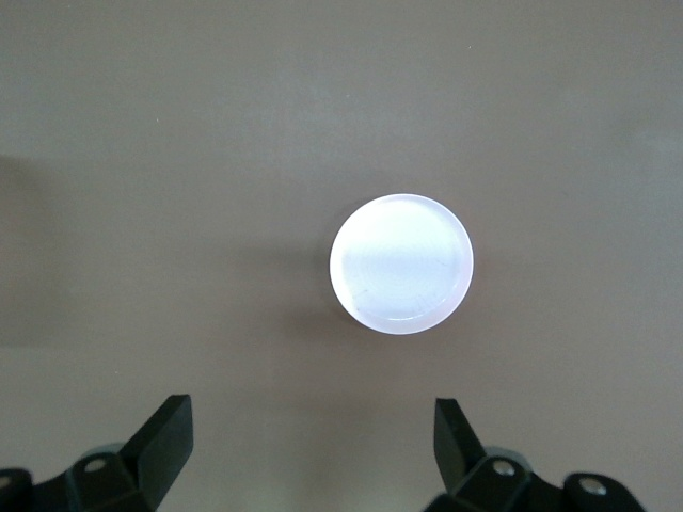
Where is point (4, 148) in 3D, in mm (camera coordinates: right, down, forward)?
(-434, -139, 522)

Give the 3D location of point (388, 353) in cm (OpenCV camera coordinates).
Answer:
(6.2, 13.3, 57.5)

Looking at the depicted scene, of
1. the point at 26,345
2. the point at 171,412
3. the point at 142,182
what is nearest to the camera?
the point at 171,412

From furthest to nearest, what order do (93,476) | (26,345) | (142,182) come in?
(26,345)
(142,182)
(93,476)

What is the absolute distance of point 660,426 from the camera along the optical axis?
1.954 feet

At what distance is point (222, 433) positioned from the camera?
0.594 meters

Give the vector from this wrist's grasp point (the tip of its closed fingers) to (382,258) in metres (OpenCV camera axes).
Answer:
(0.061, -0.059, 0.378)

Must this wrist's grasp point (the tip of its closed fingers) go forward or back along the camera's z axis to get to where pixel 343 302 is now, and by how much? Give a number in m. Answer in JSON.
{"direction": "forward", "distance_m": 0.373}

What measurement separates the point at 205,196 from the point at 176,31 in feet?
0.663

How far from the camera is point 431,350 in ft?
1.882

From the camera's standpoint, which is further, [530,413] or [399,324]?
[530,413]

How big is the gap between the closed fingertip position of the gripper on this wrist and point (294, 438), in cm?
48.2

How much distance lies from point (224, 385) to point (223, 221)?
23.2 centimetres

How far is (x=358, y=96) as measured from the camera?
51.4 cm

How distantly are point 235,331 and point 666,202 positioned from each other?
60.0 centimetres

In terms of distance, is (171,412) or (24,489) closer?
(24,489)

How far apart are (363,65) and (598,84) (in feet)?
0.968

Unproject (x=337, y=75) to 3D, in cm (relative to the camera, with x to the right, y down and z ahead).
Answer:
(-0.8, -22.6, 50.9)

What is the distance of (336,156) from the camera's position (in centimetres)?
52.6

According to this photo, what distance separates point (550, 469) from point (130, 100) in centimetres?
77.4

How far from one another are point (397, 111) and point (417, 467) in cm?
50.4

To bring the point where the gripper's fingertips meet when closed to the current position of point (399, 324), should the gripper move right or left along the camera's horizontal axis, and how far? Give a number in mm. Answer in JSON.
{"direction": "right", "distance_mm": 84}

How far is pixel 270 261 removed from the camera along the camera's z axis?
55.0 centimetres

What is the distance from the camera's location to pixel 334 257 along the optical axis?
0.532m

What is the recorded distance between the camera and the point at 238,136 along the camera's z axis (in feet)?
1.710

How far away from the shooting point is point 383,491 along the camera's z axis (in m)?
0.612
